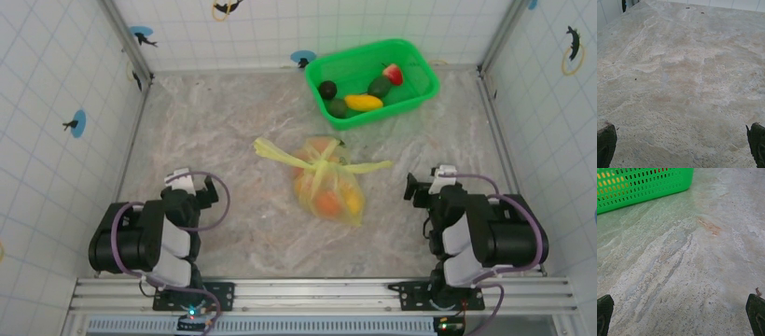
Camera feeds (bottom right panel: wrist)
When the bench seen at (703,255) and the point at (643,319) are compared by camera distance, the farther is the bench seen at (703,255).
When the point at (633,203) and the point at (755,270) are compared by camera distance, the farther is the point at (633,203).
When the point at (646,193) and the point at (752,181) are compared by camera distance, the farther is the point at (752,181).
